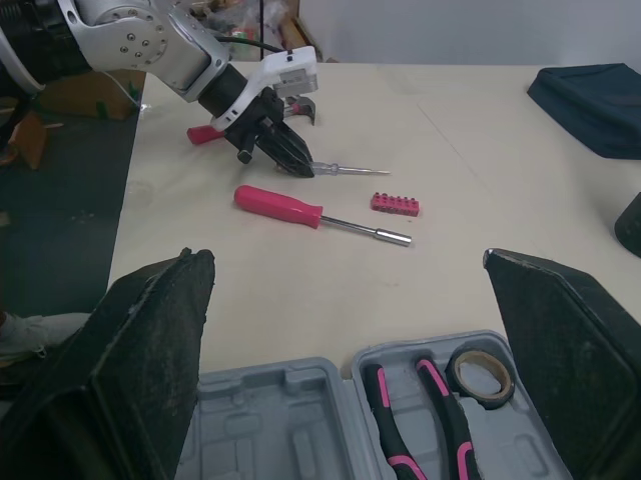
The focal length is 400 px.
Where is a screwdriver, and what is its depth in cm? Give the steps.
Position in the image: (256, 200)
Opposite edges: (234, 194), (410, 243)
Apparent size = √((410 - 234)² + (243 - 194)²) = 183 px
Physical size ≈ 16.7 cm
Distance = focal length · physical size / apparent size = 400 · 16.7 / 183 = 36.5 cm
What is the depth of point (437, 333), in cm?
28.9
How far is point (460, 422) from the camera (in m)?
0.24
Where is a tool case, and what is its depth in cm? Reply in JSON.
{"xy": [287, 420], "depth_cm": 23.2}
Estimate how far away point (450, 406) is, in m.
0.24
